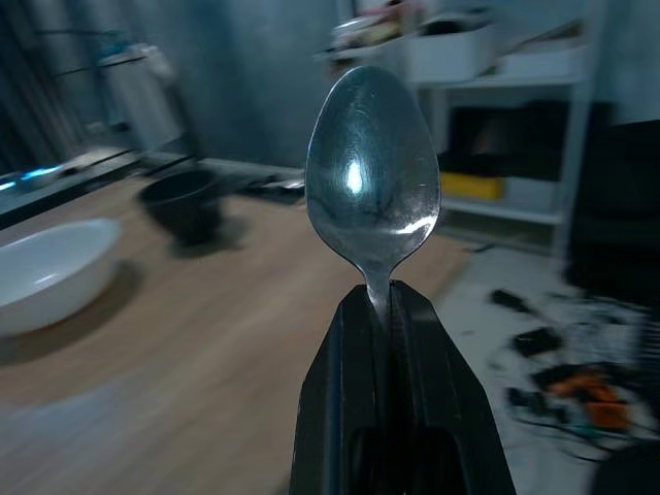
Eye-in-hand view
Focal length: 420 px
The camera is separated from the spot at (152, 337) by 37.0 centimeters.
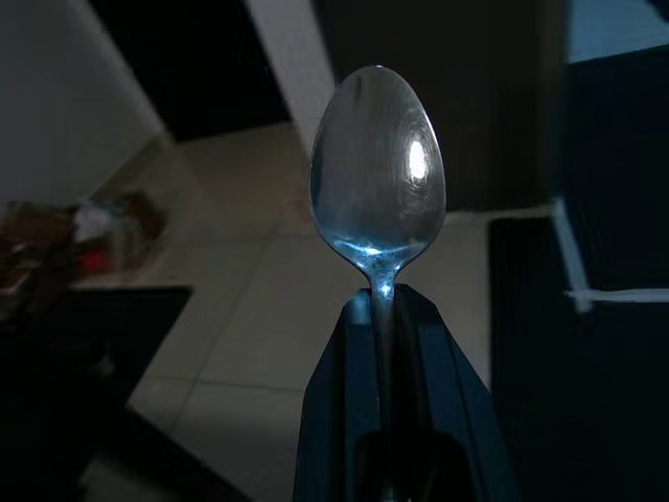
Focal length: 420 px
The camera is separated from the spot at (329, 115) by 13.1 centimeters.
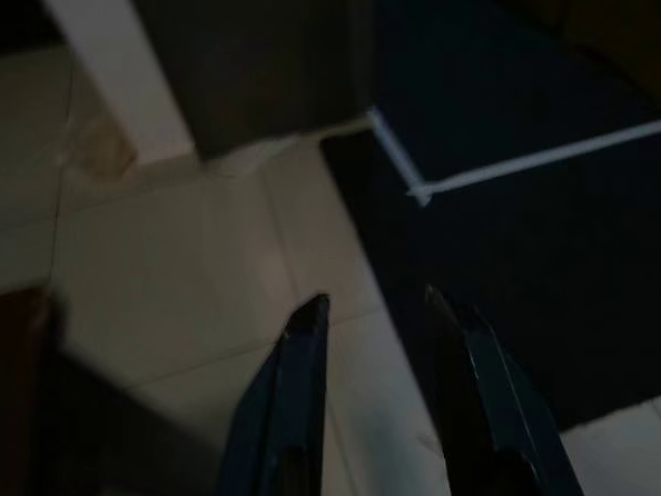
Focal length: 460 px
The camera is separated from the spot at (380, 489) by 72.0 centimeters.
